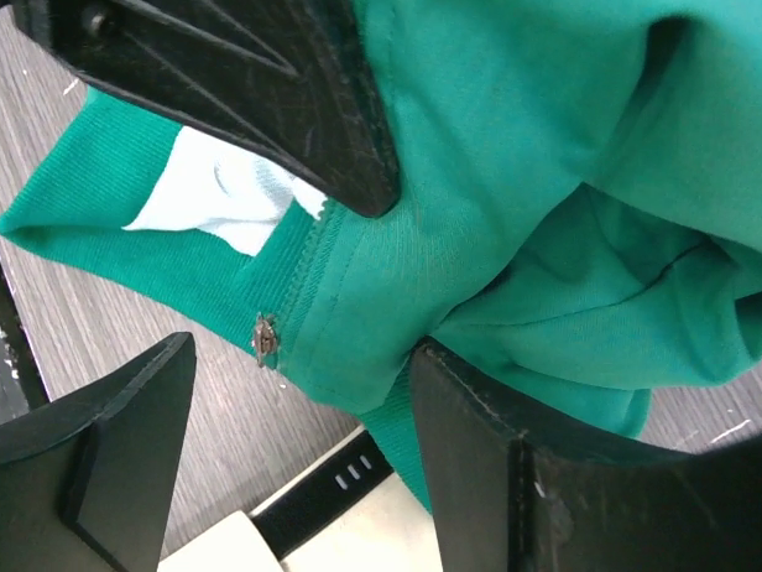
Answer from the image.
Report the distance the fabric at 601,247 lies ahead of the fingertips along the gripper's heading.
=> 0.4in.
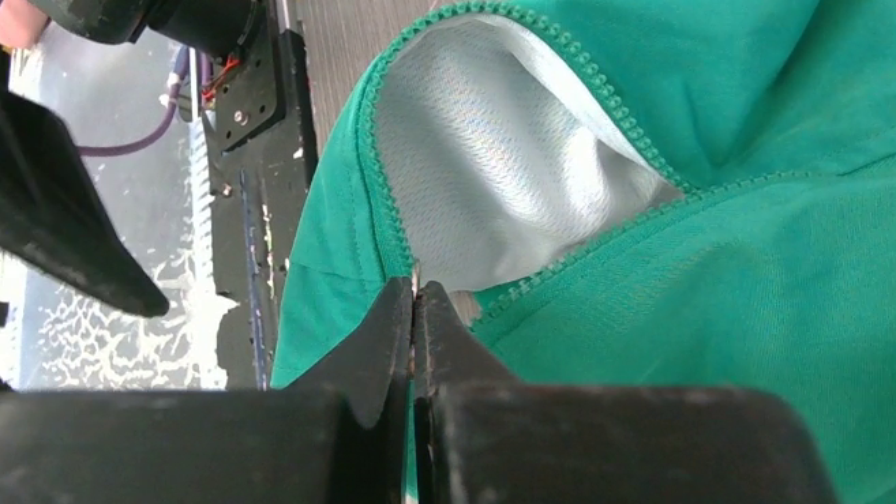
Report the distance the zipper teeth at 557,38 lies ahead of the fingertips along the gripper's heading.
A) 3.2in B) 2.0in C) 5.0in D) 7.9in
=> B) 2.0in
